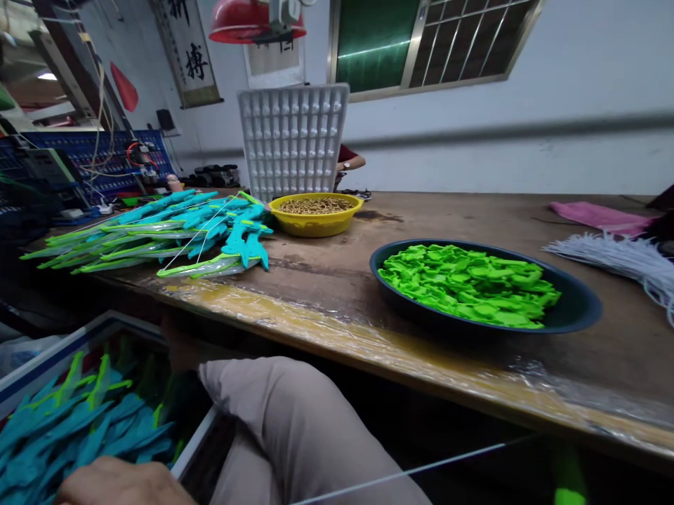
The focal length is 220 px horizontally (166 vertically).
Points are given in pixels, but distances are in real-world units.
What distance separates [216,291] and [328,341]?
0.914ft

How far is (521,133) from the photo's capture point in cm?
206.7

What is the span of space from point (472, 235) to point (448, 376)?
613 millimetres

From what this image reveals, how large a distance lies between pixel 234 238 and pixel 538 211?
1.125m

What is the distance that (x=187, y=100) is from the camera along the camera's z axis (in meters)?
1.800

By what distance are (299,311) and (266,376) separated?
0.498 feet

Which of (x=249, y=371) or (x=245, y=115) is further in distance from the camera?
(x=245, y=115)

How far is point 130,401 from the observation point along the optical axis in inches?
21.32

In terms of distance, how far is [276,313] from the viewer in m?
0.417

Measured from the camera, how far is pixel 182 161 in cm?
236.9

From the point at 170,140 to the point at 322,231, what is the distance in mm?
2936

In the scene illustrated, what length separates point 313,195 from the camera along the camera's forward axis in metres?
0.900

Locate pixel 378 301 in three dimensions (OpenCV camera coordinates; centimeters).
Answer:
(7.6, 13.3, 48.8)

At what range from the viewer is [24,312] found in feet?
2.367

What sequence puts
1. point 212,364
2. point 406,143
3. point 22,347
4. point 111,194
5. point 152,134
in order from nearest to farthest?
point 212,364 < point 22,347 < point 111,194 < point 152,134 < point 406,143

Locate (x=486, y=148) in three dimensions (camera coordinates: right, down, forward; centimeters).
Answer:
(110.9, -109.3, 216.0)

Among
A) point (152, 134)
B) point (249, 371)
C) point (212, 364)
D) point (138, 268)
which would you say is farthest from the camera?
point (152, 134)

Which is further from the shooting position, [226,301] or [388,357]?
[226,301]

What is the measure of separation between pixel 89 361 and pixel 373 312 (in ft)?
3.426

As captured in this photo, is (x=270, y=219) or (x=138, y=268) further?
(x=270, y=219)

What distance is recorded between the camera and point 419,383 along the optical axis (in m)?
0.364

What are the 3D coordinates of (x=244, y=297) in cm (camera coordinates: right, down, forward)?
(-20.0, 13.5, 44.5)

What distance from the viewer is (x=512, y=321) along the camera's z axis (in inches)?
17.03
